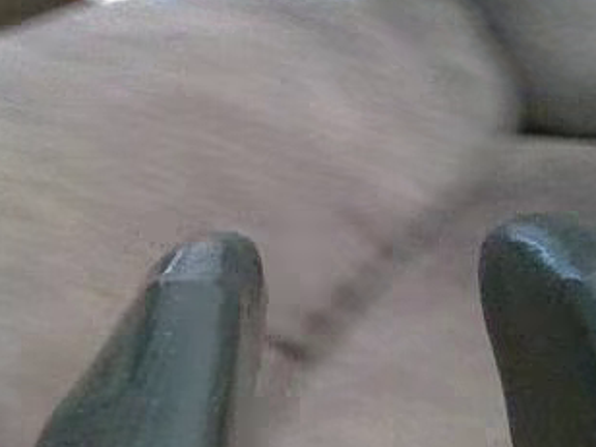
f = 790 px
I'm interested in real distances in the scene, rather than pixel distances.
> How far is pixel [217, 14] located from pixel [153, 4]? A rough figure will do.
2 in
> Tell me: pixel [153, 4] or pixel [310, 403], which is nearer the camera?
pixel [310, 403]
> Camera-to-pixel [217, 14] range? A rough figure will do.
23 in
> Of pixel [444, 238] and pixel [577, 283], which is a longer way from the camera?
pixel [444, 238]
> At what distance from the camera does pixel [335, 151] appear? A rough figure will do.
22 in
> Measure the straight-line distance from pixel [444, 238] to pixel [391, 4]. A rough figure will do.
10 in
